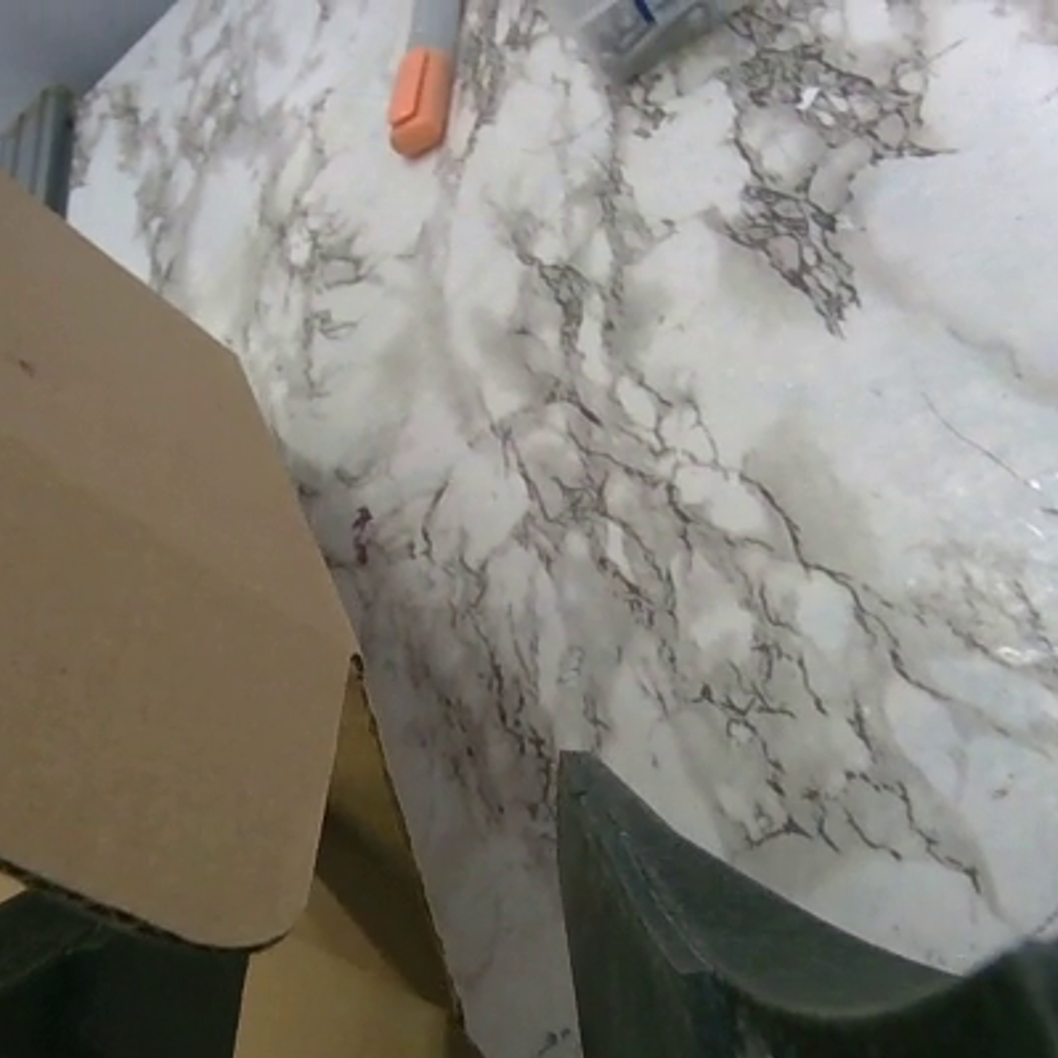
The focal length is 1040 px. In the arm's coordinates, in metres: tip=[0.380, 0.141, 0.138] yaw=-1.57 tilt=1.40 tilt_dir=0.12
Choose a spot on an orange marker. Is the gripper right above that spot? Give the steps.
Orange marker: pixel (422, 91)
Spot straight below the gripper: (741, 935)
Gap right in the picture ~ -0.077 m
Gap up in the picture ~ 0.356 m
Picture right, in the arm's axes = (cos(yaw), sin(yaw)) = (cos(-1.57), sin(-1.57)) = (0.001, -1.000)
Picture up, in the arm's axes = (-sin(yaw), cos(yaw)) = (1.000, 0.001)
Move = gap right * picture right + gap up * picture up = -0.077 * (0.001, -1.000) + 0.356 * (1.000, 0.001) = (0.356, 0.077) m
New position = tip + move = (0.380, 0.141) + (0.356, 0.077) = (0.736, 0.218) m
Distance to move = sqrt(0.356**2 + 0.077**2) = 0.364 m
Lined up (within 0.02 m)? 0.364 >= 0.02, so no
